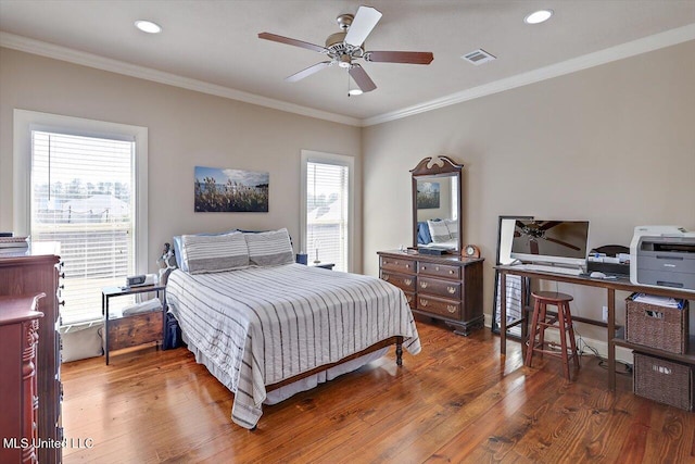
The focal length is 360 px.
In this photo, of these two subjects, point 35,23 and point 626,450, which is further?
point 35,23

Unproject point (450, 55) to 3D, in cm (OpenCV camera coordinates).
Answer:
(94, -161, 328)

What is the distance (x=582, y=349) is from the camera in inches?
134

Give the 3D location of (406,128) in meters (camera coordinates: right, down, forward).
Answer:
(0.82, -1.44, 4.99)

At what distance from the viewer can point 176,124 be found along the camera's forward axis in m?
3.89

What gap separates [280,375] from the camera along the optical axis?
2316mm

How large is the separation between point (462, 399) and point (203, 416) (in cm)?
177

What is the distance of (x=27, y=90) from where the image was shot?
121 inches

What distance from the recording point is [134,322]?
3.35 metres

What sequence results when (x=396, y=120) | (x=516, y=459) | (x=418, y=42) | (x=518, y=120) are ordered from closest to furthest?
(x=516, y=459) → (x=418, y=42) → (x=518, y=120) → (x=396, y=120)

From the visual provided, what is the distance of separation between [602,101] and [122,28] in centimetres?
413

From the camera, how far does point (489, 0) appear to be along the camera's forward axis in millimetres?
2418

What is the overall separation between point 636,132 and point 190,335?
4.20 metres

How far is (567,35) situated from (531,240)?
1.77 metres

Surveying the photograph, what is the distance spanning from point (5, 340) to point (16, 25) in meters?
2.90

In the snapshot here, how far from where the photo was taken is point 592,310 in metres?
3.36

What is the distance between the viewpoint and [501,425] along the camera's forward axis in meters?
2.24

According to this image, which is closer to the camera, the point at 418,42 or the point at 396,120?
the point at 418,42

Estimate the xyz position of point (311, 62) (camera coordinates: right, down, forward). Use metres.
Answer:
(-0.35, -1.63, 3.45)

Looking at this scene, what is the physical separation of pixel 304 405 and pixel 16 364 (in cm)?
170

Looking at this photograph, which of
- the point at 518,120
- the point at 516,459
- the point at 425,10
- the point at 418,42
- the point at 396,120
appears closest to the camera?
the point at 516,459

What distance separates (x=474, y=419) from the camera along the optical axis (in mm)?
2299

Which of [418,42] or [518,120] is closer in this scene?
[418,42]
